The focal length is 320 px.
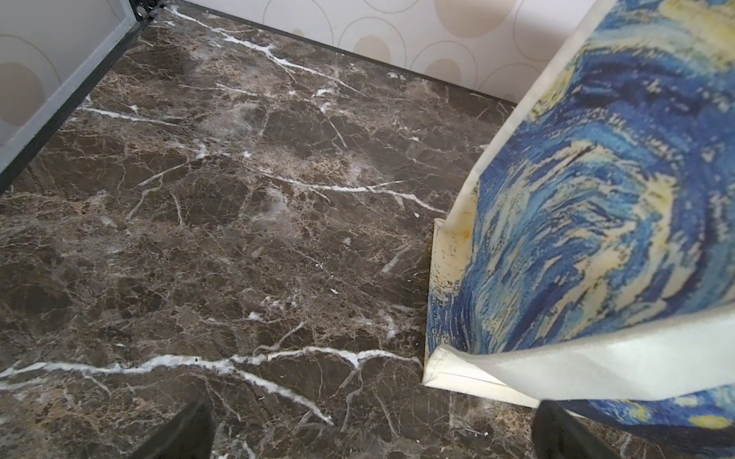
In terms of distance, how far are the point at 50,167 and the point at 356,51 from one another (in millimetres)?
386

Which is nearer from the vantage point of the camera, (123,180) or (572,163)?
(572,163)

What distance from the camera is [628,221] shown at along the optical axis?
129 millimetres

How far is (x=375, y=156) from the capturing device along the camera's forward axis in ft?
1.217

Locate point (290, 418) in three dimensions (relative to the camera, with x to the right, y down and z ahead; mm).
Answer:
(-57, 131, 233)

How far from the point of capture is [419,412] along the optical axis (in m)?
0.251

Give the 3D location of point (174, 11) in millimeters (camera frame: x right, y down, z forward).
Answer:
(-249, -264, 422)

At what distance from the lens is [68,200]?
11.00 inches

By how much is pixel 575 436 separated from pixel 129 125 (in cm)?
41.1

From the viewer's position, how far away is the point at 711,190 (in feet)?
0.344

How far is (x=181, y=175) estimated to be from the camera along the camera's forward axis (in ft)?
1.021

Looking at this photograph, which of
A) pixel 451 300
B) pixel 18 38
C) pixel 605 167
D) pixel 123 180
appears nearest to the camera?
pixel 605 167

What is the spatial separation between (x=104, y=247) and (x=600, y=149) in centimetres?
35.0

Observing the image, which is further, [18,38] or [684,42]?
[18,38]

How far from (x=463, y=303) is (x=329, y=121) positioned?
0.253 meters

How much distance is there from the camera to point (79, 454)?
0.664ft

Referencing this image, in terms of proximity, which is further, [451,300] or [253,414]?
[451,300]

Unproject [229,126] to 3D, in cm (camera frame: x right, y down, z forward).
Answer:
(-14.9, -10.5, 35.1)

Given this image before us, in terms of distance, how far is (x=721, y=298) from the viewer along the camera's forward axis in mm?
94

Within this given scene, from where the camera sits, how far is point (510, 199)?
205 mm

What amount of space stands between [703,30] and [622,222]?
6.8cm

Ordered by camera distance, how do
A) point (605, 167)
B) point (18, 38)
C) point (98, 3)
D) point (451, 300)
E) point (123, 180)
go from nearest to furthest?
point (605, 167) < point (451, 300) < point (123, 180) < point (18, 38) < point (98, 3)

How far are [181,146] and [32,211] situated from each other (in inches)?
4.97
